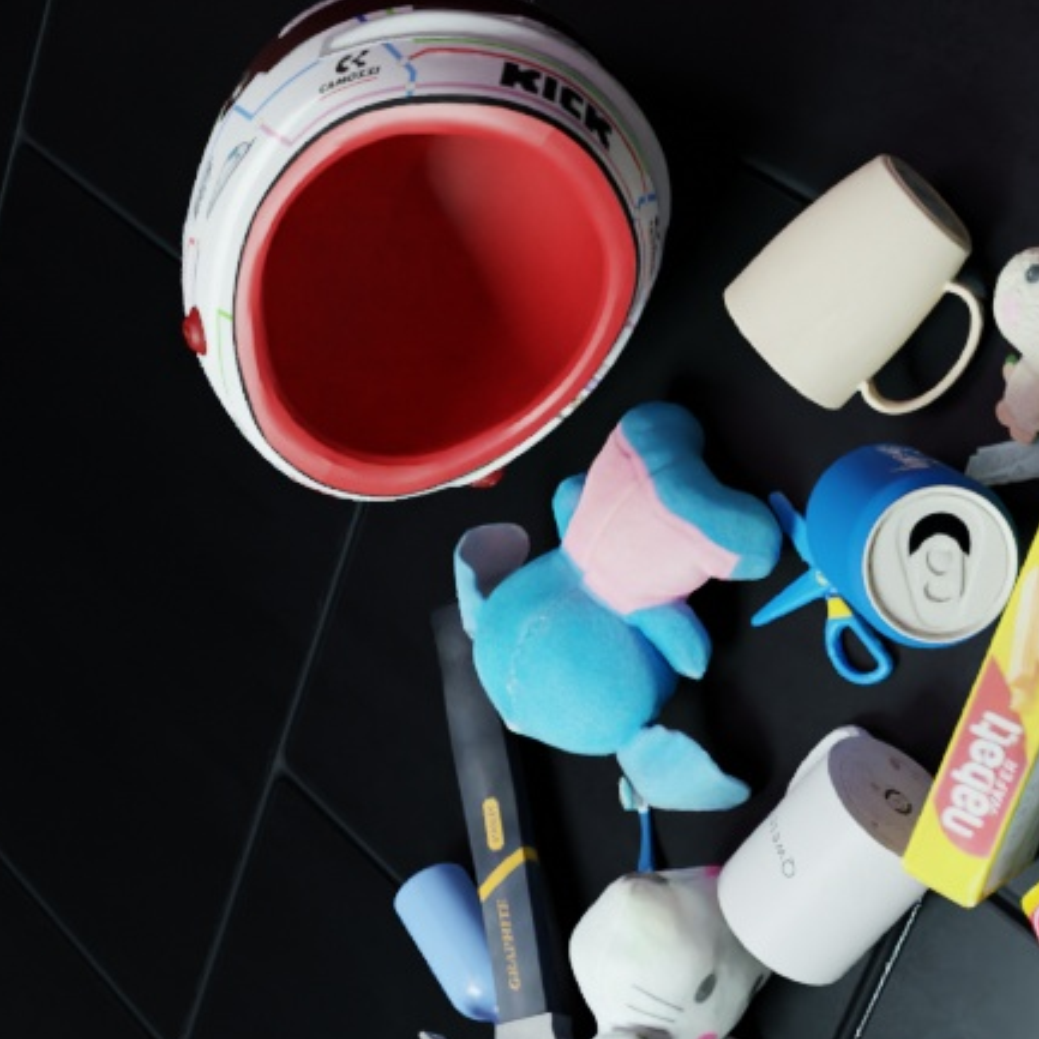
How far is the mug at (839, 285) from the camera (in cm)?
107.7
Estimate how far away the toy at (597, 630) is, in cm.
118.7
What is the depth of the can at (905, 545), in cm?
102.4
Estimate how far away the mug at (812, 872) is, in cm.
111.3
